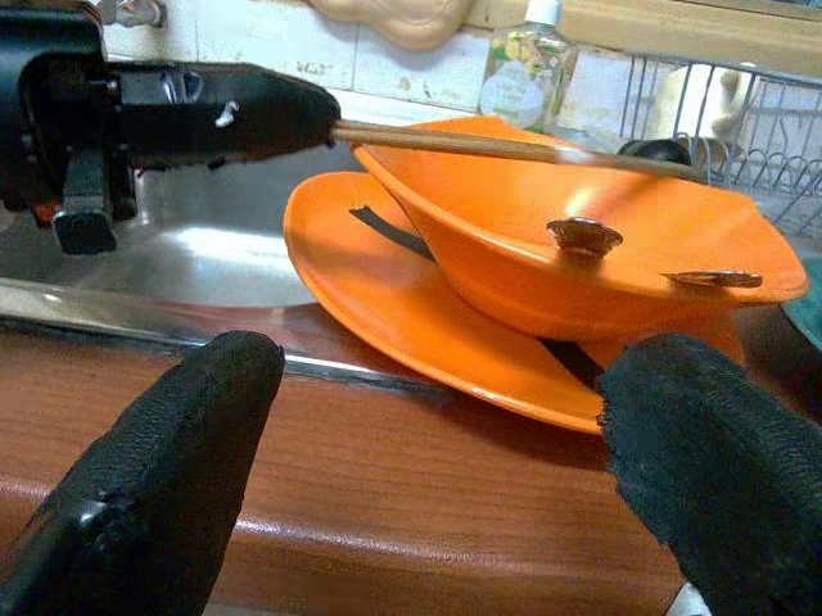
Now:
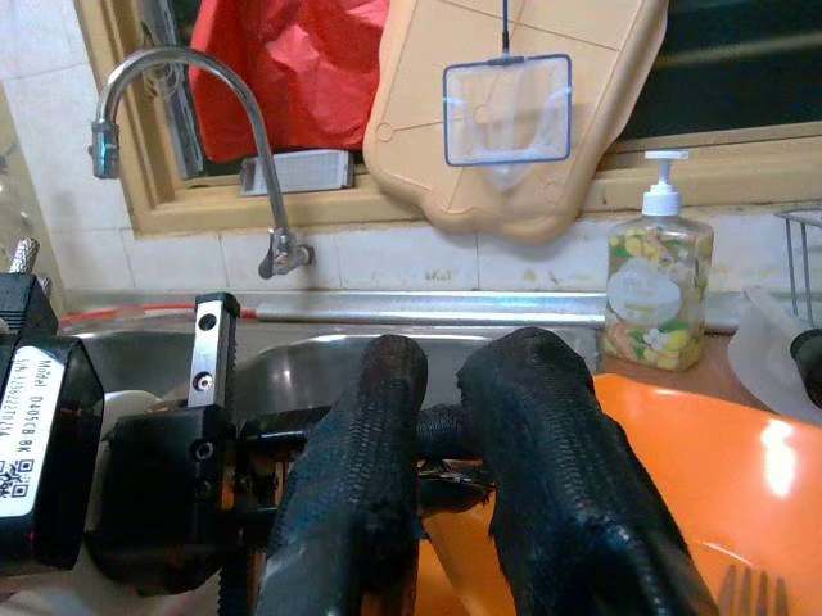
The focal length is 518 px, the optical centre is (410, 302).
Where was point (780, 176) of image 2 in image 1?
[634, 25]
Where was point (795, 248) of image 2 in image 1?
[631, 95]
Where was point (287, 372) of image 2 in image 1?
hidden
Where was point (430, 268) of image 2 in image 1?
[304, 59]
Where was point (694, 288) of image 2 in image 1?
[554, 98]
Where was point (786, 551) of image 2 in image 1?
hidden
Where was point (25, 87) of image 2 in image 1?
out of view
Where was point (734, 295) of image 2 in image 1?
[575, 132]
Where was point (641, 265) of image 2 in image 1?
[515, 69]
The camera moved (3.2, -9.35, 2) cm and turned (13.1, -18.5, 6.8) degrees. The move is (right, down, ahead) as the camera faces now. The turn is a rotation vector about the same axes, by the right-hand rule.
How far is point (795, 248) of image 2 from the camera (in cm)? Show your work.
Same point in image 1: (631, 95)
Lens distortion: small
With the camera's turn undone = (631, 95) rotated by (-13.1, 18.5, -6.8) degrees = (815, 158)
Shift in y = 158 − 248 = -90 px
Pixels from centre = 158 − 302 = -144 px
Depth = (focal length × move down − pixels from centre × move ahead) ÷ shift = (518 × (-9.35) − (-144) × 2) ÷ (-90) = (-4843.3 − (-288)) ÷ (-90) = -4555.3 ÷ (-90) = 50.6 cm
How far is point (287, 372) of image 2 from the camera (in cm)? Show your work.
Same point in image 1: hidden, so can't triangulate
Estimated depth ≈ 59.1 cm
